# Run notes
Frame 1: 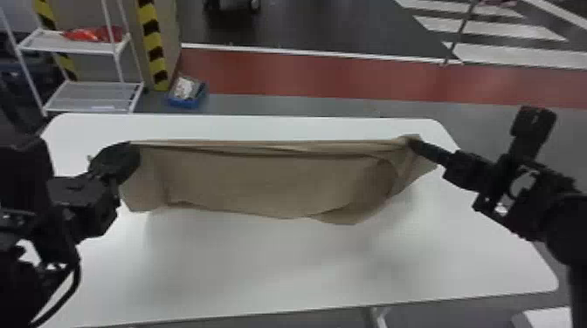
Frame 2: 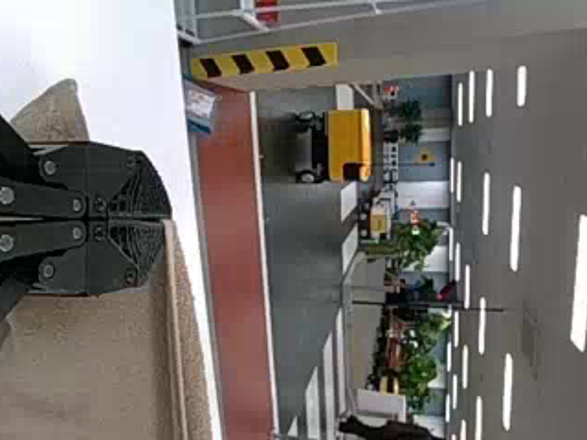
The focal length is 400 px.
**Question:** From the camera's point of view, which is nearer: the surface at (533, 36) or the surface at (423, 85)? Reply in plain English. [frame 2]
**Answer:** Between the surface at (533, 36) and the surface at (423, 85), the one that comes first in depth is the surface at (533, 36).

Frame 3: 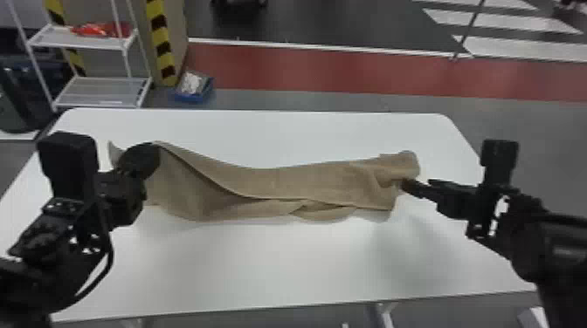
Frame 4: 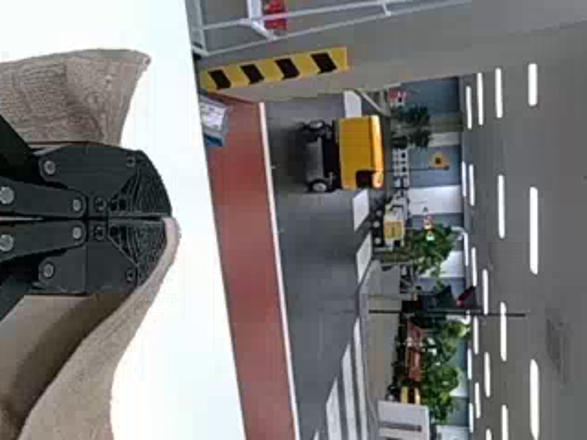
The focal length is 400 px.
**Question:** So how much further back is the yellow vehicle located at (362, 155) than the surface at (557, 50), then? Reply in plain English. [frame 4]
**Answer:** Along the viewing axis, the yellow vehicle located at (362, 155) lies beyond the surface at (557, 50) by 1.94 meters.

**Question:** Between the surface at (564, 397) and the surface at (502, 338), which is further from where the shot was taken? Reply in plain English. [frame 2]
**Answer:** From the camera's viewpoint, the farther of the surface at (502, 338) and the surface at (564, 397) is the surface at (502, 338).

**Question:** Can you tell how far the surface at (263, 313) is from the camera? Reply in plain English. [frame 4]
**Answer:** The z-distance from the camera to the surface at (263, 313) is 2.86 meters.

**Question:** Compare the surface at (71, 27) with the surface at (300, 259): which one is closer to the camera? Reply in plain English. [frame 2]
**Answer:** Between the surface at (300, 259) and the surface at (71, 27), the nearer to the camera turns out to be the surface at (71, 27).

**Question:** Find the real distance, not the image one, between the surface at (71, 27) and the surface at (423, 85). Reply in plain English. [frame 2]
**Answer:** The surface at (71, 27) and the surface at (423, 85) are 12.10 meters apart.

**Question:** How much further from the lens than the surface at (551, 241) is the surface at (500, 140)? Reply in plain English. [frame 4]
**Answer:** The surface at (500, 140) is more remote from the camera than the surface at (551, 241) by 2.83 meters.

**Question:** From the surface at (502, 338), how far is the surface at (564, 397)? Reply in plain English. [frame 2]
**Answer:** In the real scene, the surface at (502, 338) and the surface at (564, 397) are separated by 2.73 meters, point to point.

